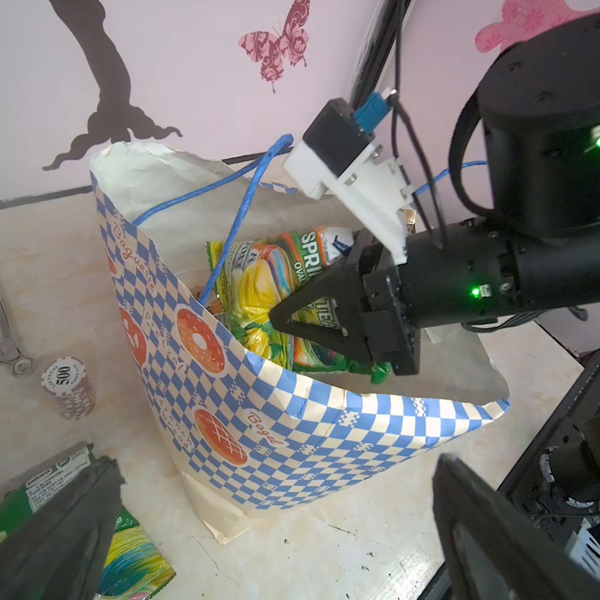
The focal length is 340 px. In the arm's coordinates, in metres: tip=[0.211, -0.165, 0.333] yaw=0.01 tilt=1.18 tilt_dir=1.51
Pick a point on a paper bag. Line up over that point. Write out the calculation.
Paper bag: at (255, 415)
Going straight down, the gripper lands at: (209, 562)
Gap right in the image ≈ 0.005 m
Gap up in the image ≈ 0.042 m
Image right, in the arm's axes = (cos(yaw), sin(yaw)) = (cos(0.01), sin(0.01)) = (1.000, 0.010)
Image up, in the arm's axes = (-sin(yaw), cos(yaw)) = (-0.010, 1.000)
Move = gap right × image right + gap up × image up = 0.005 × (1.000, 0.010) + 0.042 × (-0.010, 1.000) = (0.005, 0.042) m
Target = tip + move = (0.211, -0.165) + (0.005, 0.042) = (0.216, -0.123) m
Distance to move = √(0.005² + 0.042²) = 0.042 m
Lined up to begin with (within 0.02 m)? 0.042 ≥ 0.02, so no
